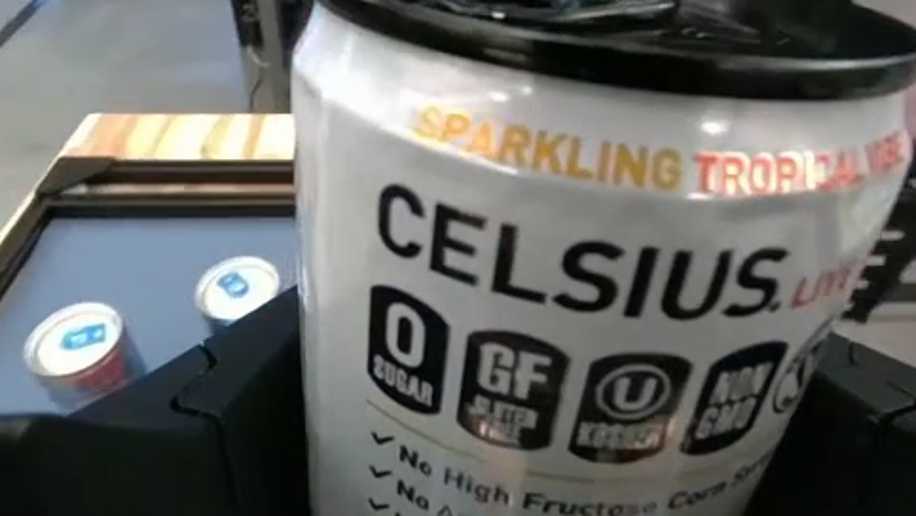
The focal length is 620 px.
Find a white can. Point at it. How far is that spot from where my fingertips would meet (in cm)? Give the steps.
Where the fingertips would meet: at (504, 295), depth ≈ 11.0 cm
White can: at (596, 238), depth ≈ 4.7 cm
Forward = object depth - fingertip depth = 4.7 - 11.0 = -6.3 cm
Right of the fingertips ≈ 0.1 cm
Down from the fingertips ≈ -1.5 cm
Total distance = √(forward² + right² + down²) = √((-6.3)² + 0.1² + (-1.5)²) = 6.5 cm
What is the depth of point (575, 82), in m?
0.047
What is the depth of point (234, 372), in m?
0.067
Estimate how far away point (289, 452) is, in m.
0.076
